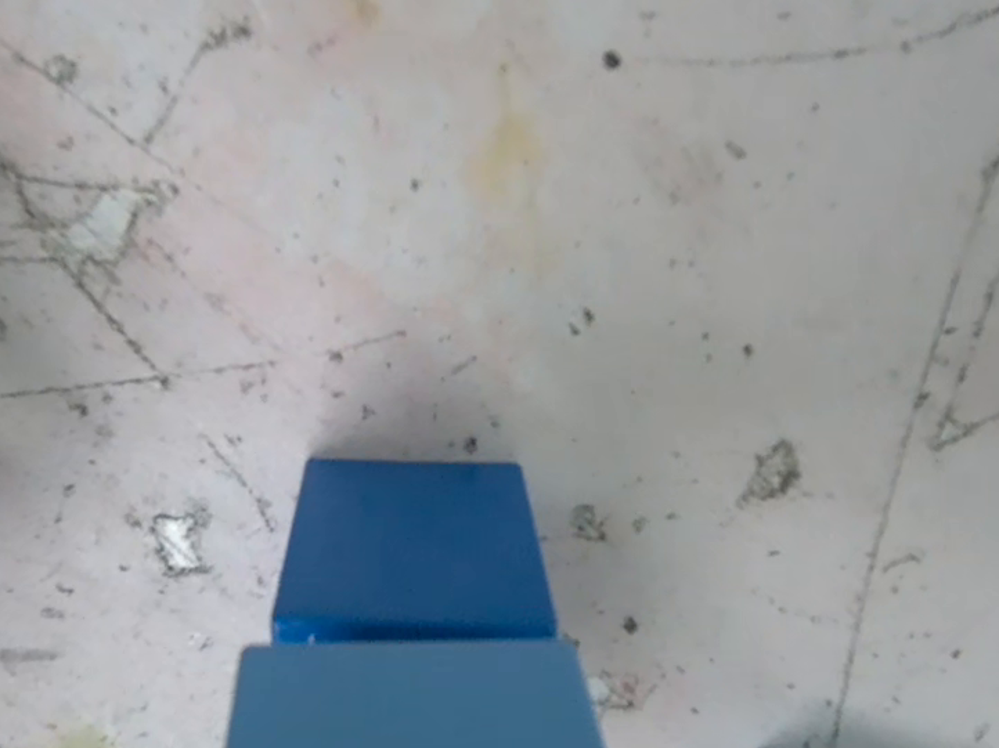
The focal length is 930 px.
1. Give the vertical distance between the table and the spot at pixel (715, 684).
0.0 cm.
